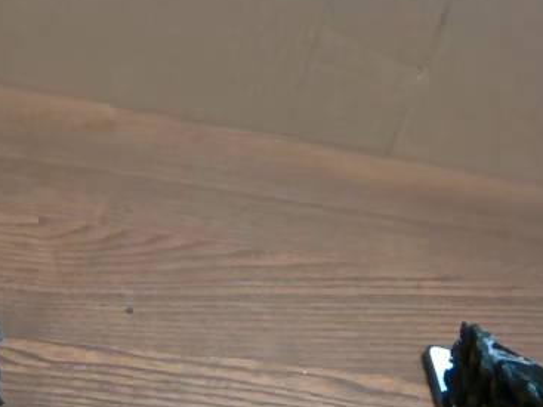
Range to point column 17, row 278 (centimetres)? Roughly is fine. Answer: Roughly 31 centimetres.
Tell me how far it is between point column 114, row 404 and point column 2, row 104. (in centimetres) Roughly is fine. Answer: Roughly 40 centimetres.
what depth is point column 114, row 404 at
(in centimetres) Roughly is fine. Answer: Roughly 26 centimetres.
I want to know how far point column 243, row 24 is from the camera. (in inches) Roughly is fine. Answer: Roughly 22 inches.
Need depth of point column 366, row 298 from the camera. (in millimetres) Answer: Roughly 402 millimetres.
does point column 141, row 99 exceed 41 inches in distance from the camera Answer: Nope.
